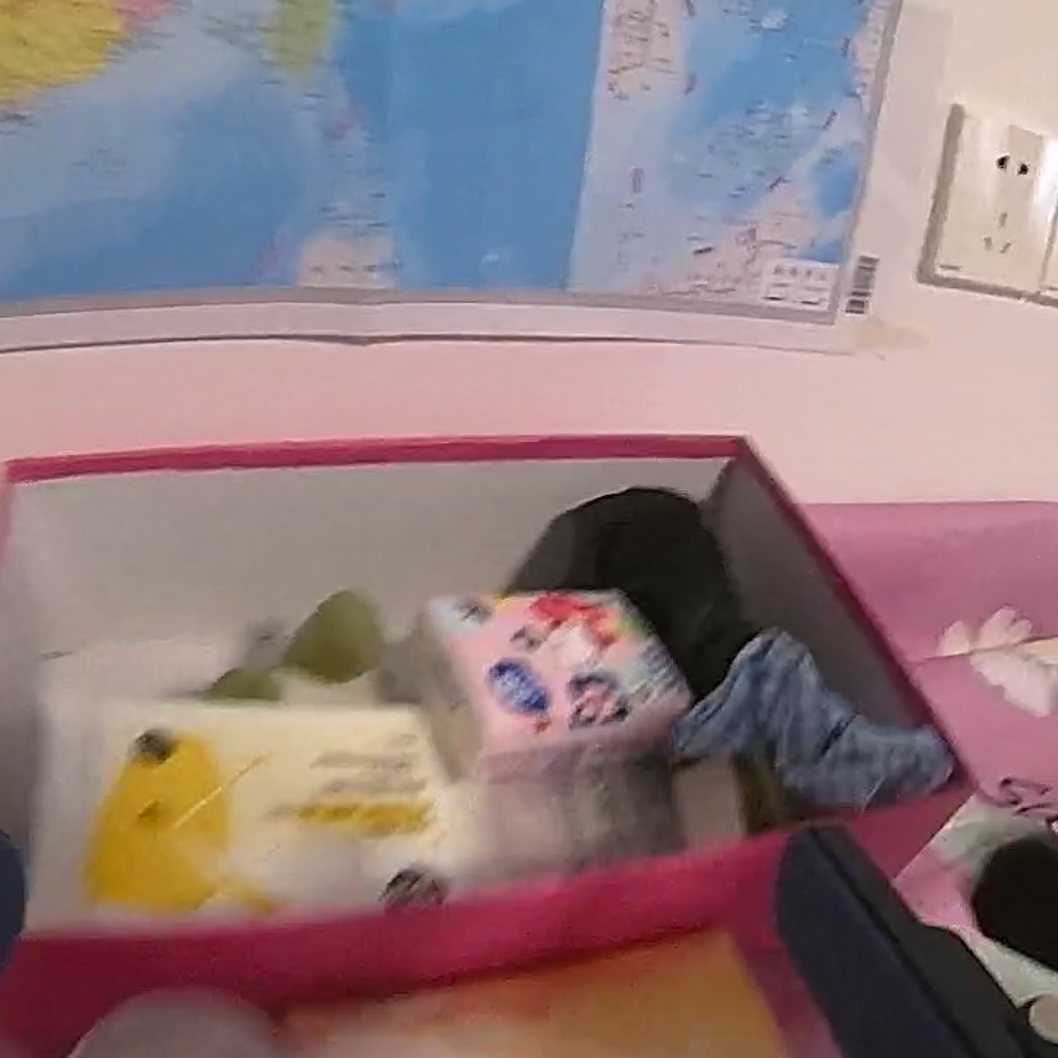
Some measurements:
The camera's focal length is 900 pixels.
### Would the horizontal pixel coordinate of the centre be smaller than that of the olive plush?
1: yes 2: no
2

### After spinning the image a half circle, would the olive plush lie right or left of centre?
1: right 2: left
1

